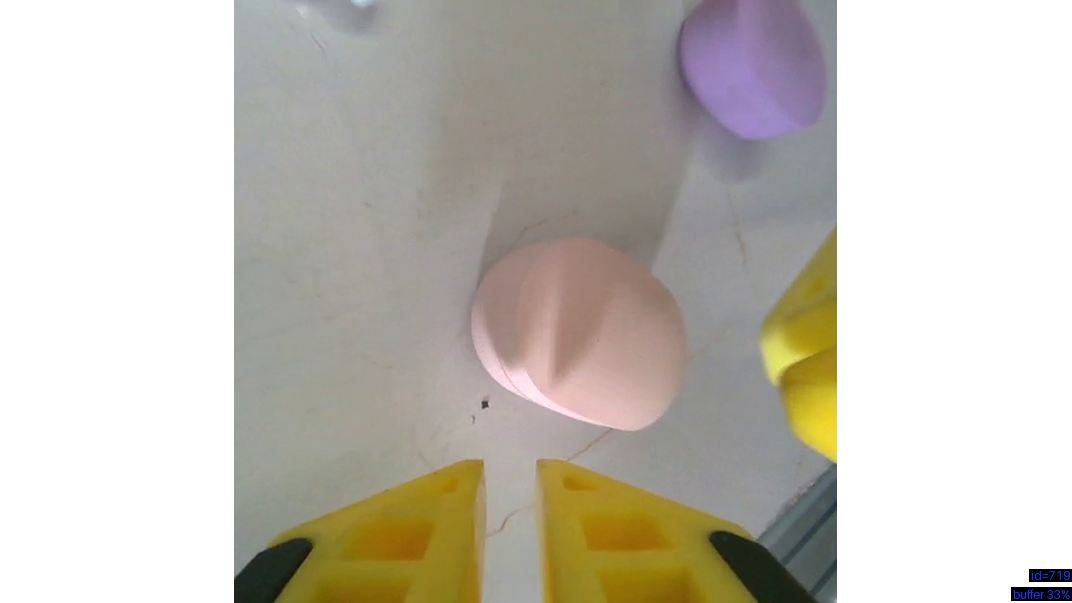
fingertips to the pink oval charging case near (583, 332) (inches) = right by 1, then up by 1, then forward by 1
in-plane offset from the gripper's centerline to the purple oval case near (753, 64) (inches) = right by 3, then up by 3
